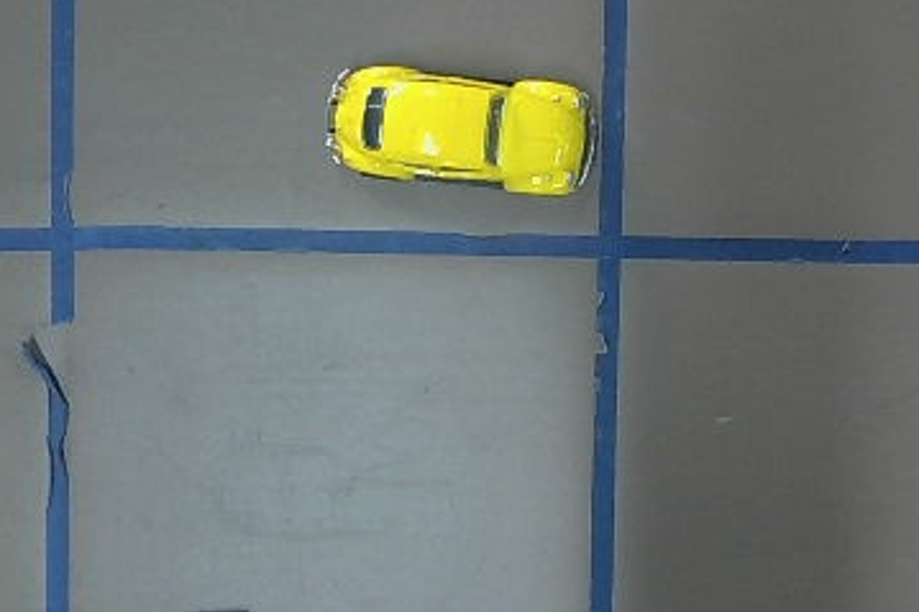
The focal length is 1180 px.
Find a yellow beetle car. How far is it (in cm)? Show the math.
Pixel: (400, 121)
Opposite edges: (328, 113), (592, 143)
Size in the image = √((592 - 328)² + (143 - 113)²) = 266 px
True size ≈ 11.4 cm
Distance = focal length · true size / size in the image = 1180 · 11.4 / 266 = 50.6 cm
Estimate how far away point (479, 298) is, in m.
0.518
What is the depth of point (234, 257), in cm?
52.1
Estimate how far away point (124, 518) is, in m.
0.524
